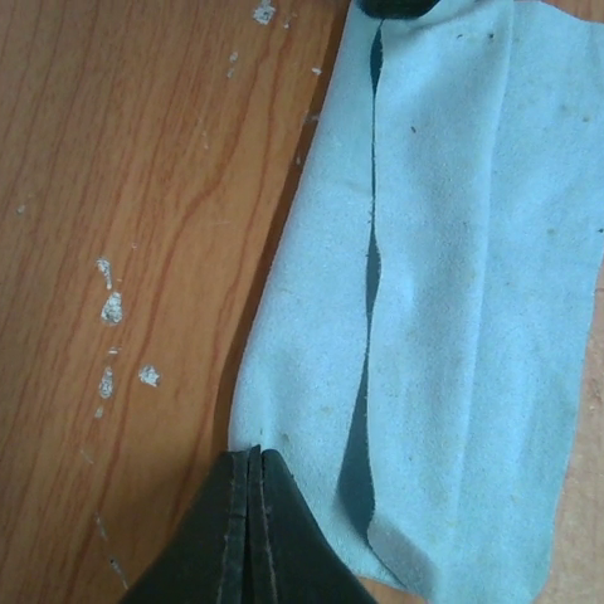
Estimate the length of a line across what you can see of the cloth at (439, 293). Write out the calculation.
Physical span ≈ 6.7 cm
Edge pixels: (274, 263), (590, 322)
Apparent span = √((590 − 274)² + (322 − 263)²) = 321 px
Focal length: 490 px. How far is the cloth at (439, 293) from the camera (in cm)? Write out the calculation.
Distance = focal length × physical span ÷ apparent span = 490 × 6.7 ÷ 321 = 10.2 cm
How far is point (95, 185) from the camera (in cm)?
11.2
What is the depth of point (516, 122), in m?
0.111
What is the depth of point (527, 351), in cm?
10.1
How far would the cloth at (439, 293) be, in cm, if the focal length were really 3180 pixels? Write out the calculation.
Distance = focal length × physical span ÷ apparent span = 3180 × 6.7 ÷ 321 = 66.4 cm
